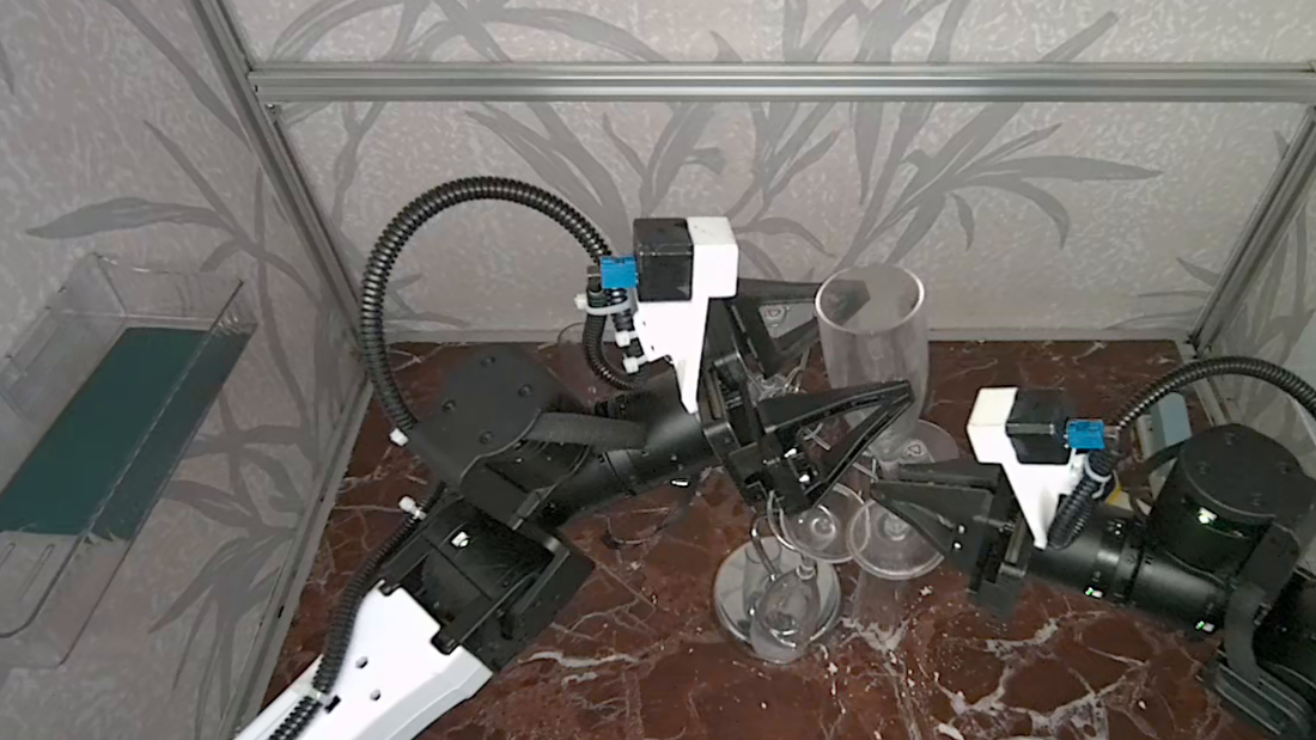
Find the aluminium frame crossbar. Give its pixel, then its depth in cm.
(268, 83), 95.9 cm
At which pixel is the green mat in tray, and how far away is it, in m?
(123, 430), 0.654 m
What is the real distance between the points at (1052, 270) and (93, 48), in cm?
108.8
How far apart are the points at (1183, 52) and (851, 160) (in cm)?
38.0
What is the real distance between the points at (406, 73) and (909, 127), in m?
0.569
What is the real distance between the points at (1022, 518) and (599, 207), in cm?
79.2
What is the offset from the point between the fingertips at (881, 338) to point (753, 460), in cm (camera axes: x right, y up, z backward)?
-6.8, -6.3, 3.5
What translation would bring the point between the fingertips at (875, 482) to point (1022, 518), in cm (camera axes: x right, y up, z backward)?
6.9, -1.4, 7.6
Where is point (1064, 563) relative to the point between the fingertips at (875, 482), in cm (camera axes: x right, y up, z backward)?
9.8, -4.1, 5.9
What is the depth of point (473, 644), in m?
0.442
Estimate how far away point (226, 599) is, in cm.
94.5
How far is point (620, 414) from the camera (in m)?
0.462
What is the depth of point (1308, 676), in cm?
42.9
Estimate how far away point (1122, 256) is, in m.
1.192
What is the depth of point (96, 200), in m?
0.777
